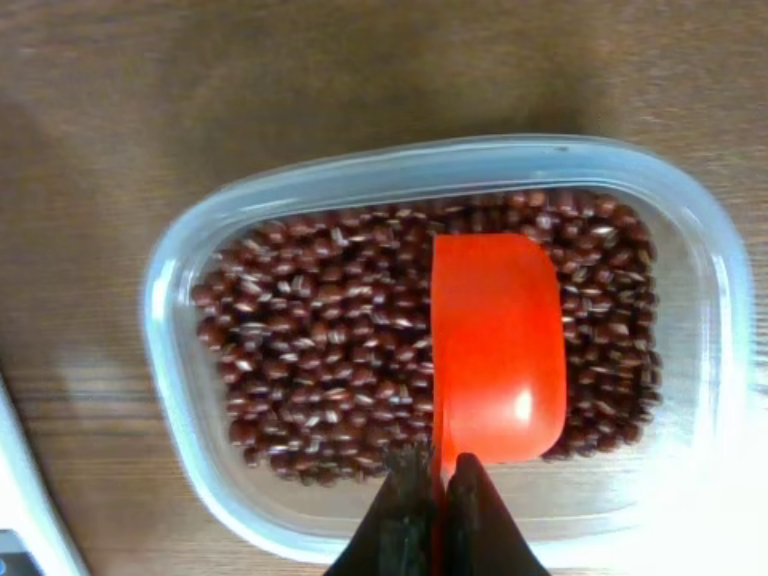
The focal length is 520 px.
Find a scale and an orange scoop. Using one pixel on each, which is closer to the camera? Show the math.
Scale: at (5, 536), depth ≈ 25.1 cm
Orange scoop: at (495, 306), depth ≈ 11.0 cm
Comparison: 11.0 < 25.1
Closer to the camera: orange scoop
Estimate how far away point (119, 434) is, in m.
0.250
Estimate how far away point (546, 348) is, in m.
0.110
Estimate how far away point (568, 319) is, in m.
0.174
